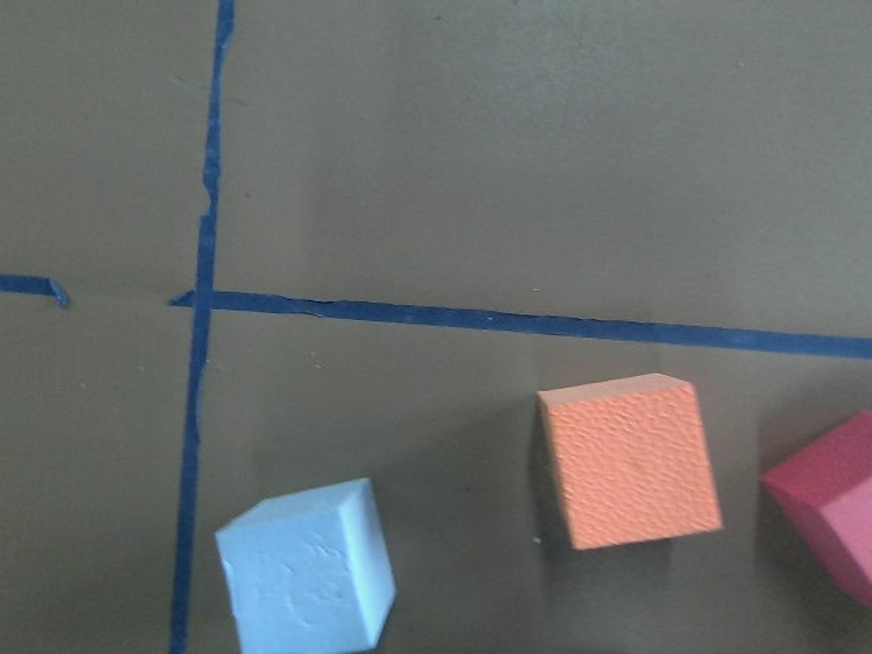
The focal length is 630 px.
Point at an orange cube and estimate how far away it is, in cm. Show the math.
Position in the image: (634, 483)
Edges: (555, 474), (706, 445)
Size in pixels = √((706 − 555)² + (474 − 445)²) = 154 px
Actual size ≈ 6.2 cm
Distance = focal length × actual size ÷ size in pixels = 630 × 6.2 ÷ 154 = 25.4 cm
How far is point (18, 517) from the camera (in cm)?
35.2
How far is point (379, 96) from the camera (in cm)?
33.2
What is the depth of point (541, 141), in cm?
32.3
